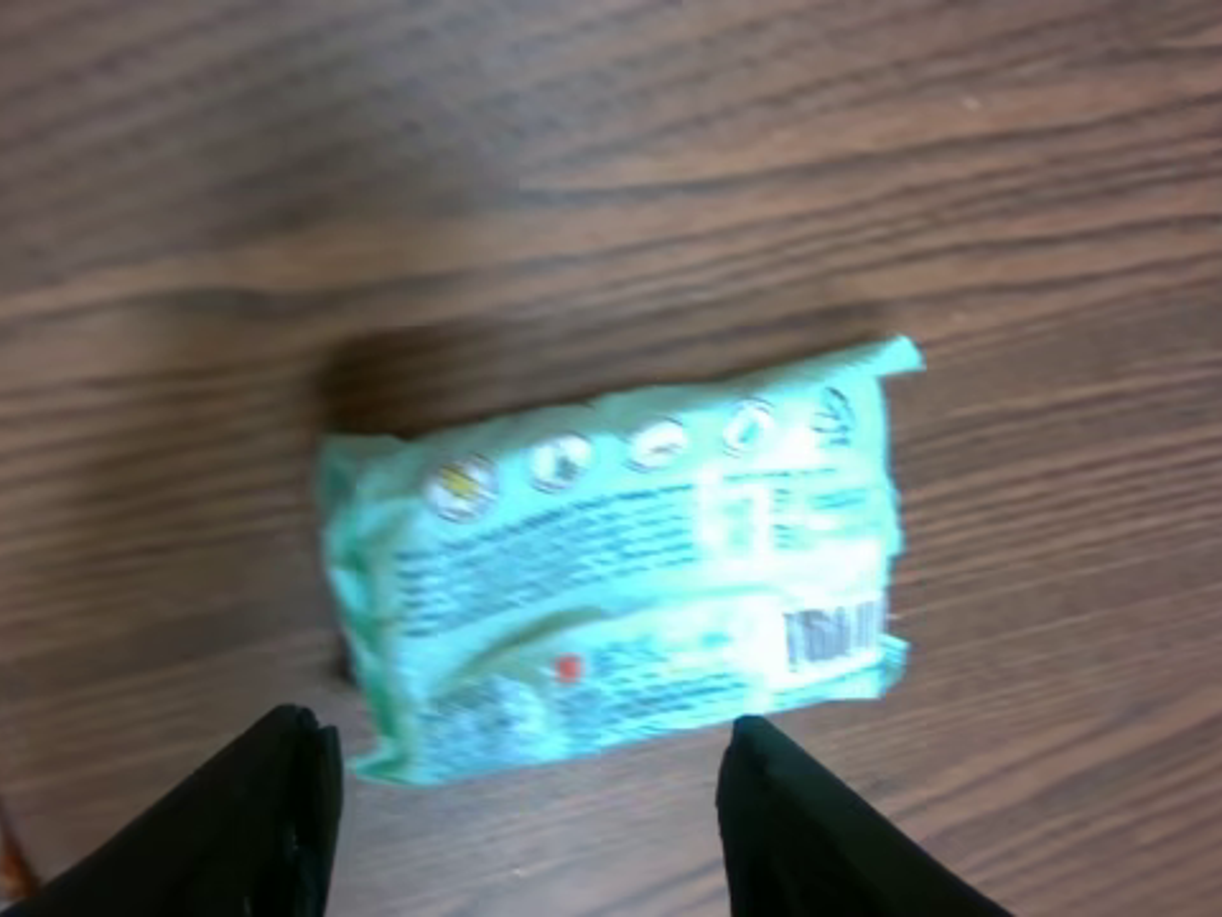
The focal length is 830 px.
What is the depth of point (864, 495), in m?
0.17
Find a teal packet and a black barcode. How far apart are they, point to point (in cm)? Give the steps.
Teal packet: pixel (612, 556), depth ≈ 15.9 cm
Black barcode: pixel (833, 635), depth ≈ 17.1 cm
Gap in the image plane ≈ 5.0 cm
Depth gap = 17.1 − 15.9 = 1.2 cm
Straight-line distance = √(gap in the image plane² + depth gap²) = √(5.0² + 1.2²) = 5.1 cm
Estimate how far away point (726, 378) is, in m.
0.18
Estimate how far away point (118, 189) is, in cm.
15.2
